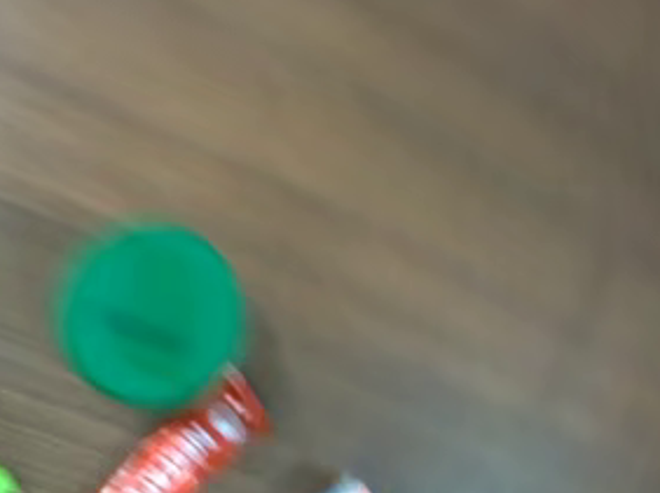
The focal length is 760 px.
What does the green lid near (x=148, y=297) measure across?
6.5 centimetres
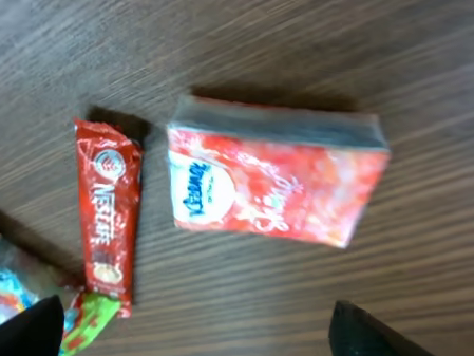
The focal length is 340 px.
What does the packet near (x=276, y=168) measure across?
5.0 centimetres
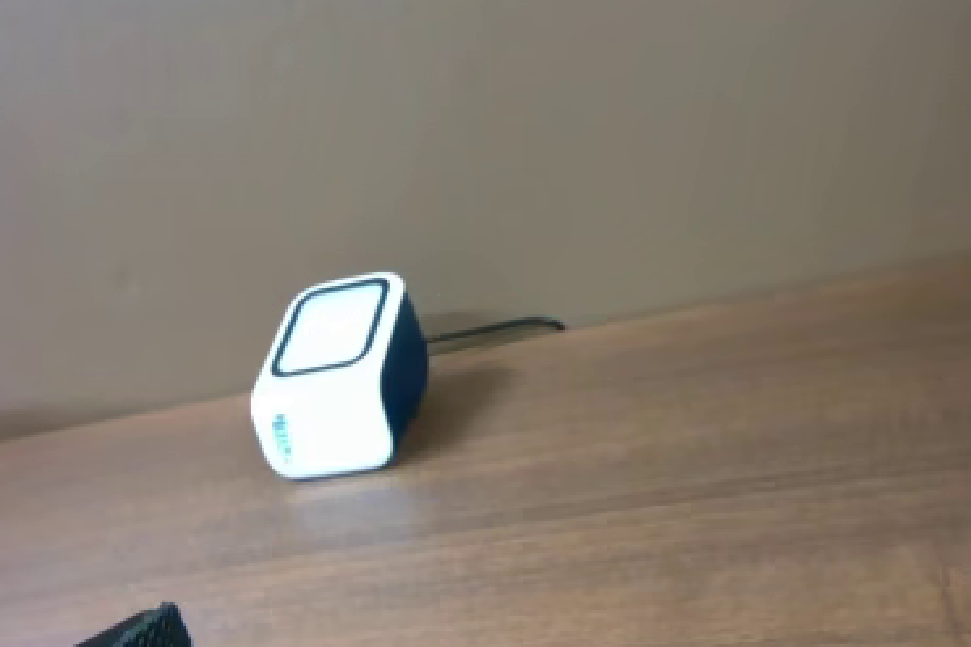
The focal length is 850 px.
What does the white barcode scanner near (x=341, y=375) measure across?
11.5 centimetres
